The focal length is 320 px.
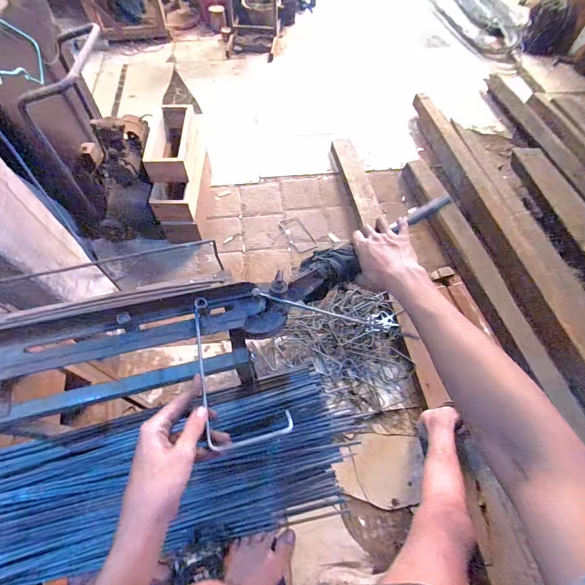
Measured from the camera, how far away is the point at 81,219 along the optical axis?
4.394ft

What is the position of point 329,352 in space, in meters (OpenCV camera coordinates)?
(0.139, 0.228, 1.222)

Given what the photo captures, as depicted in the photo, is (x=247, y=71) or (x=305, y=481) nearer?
(x=305, y=481)

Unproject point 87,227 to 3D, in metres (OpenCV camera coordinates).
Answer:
(-0.868, -0.274, 1.354)

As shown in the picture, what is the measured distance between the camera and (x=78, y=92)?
1.29 metres

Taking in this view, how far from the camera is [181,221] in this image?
1.37m

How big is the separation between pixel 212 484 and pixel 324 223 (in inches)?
49.20

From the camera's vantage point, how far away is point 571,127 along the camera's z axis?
1.70 m

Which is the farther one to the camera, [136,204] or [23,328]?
[136,204]

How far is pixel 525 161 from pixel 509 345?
1124 millimetres

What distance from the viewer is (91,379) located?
954mm

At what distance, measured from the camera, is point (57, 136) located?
124.2 cm

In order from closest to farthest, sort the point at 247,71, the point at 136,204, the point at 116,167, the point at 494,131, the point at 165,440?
the point at 165,440 → the point at 116,167 → the point at 136,204 → the point at 494,131 → the point at 247,71

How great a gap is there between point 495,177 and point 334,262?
158.6 centimetres

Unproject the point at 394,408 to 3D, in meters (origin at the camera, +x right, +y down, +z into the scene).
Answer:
(0.366, 0.415, 1.155)

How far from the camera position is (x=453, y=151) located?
1684 mm

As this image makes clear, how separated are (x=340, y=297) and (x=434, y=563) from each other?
846 millimetres

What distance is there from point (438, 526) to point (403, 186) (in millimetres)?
1527

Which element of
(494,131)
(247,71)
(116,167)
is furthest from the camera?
(247,71)

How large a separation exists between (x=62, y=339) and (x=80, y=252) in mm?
687

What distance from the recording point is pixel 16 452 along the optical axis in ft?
1.77

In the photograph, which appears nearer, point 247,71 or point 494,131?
point 494,131

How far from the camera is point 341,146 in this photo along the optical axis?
5.725 ft
